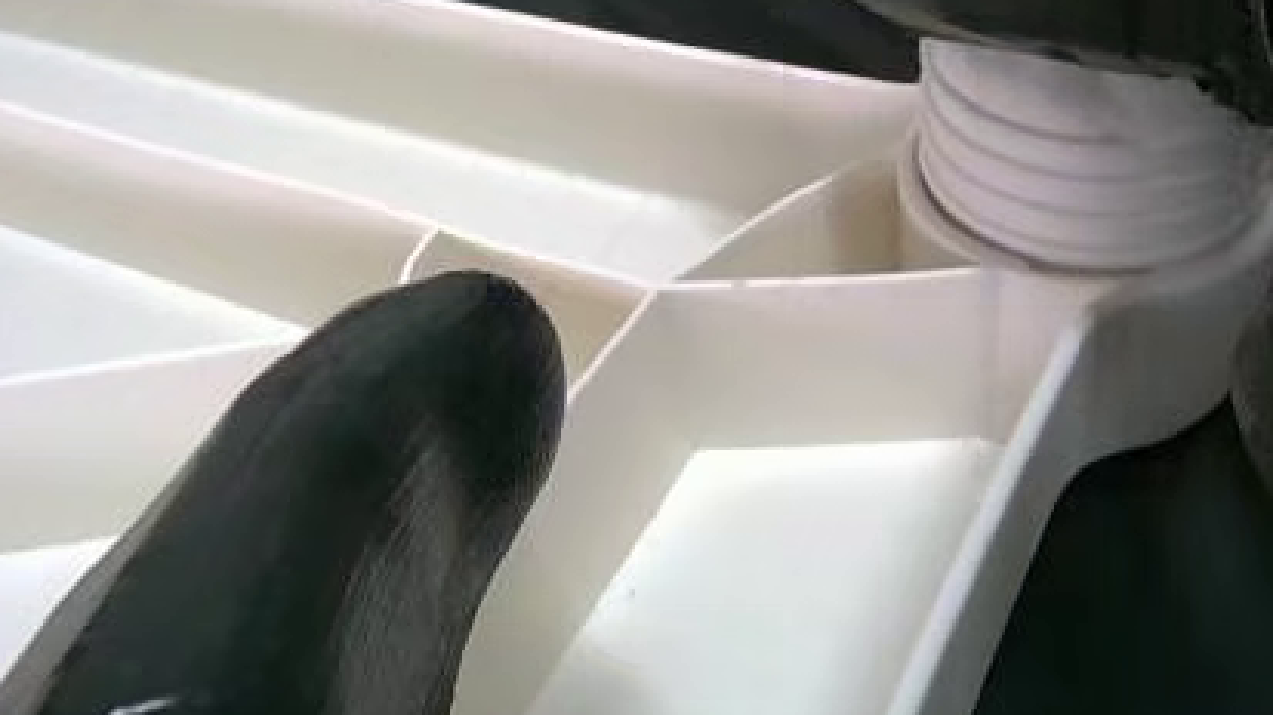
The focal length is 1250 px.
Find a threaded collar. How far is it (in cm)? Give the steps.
Pixel: (1077, 177)
Edge pixels: (914, 141), (1267, 197)
Span in the image = √((1267 − 914)² + (197 − 141)²) = 357 px
Real span ≈ 4.2 cm
Distance from the camera = focal length × real span ÷ span in the image = 1250 × 4.2 ÷ 357 = 14.7 cm
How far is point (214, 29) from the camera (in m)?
0.226
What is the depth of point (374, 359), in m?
0.076
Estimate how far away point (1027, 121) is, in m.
0.136
